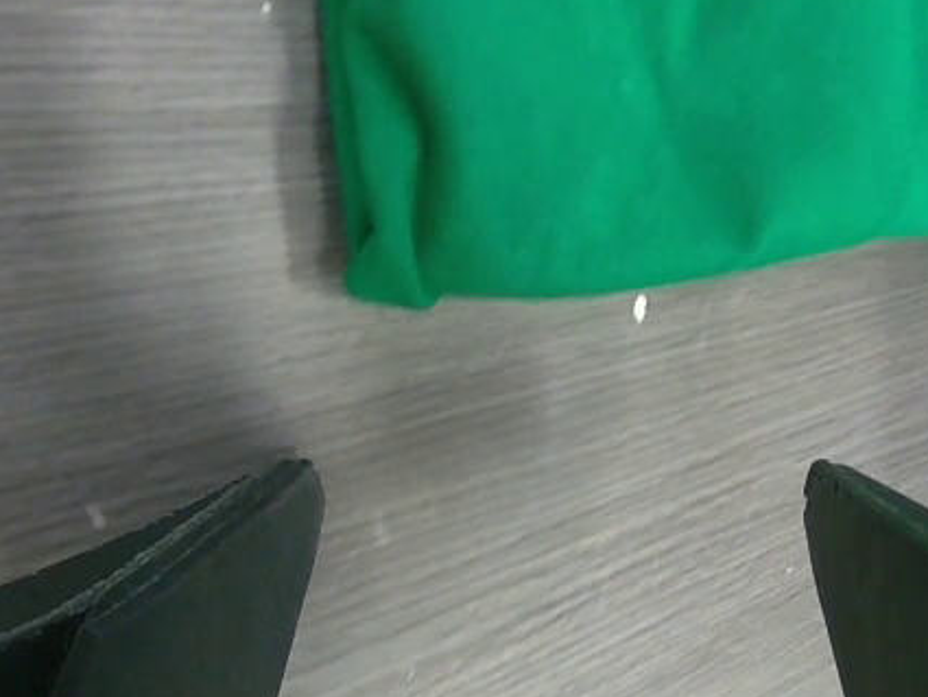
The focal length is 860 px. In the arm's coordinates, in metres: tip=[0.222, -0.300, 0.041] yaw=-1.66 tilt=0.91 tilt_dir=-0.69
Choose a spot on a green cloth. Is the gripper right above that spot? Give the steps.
Green cloth: at (621, 68)
Where the gripper would land: (471, 450)
Gap right in the picture ≈ 0.022 m
Gap up in the picture ≈ 0.073 m
Picture right, in the arm's axes = (cos(yaw), sin(yaw)) = (cos(-1.66), sin(-1.66)) = (-0.089, -0.996)
Picture up, in the arm's axes = (-sin(yaw), cos(yaw)) = (0.996, -0.089)
Move = gap right × picture right + gap up × picture up = 0.022 × (-0.089, -0.996) + 0.073 × (0.996, -0.089) = (0.071, -0.028) m
Target = tip + move = (0.222, -0.300) + (0.071, -0.028) = (0.293, -0.328) m
Distance to move = √(0.071² + (-0.028)²) = 0.076 m
Lined up (within 0.02 m)? 0.076 ≥ 0.02, so no
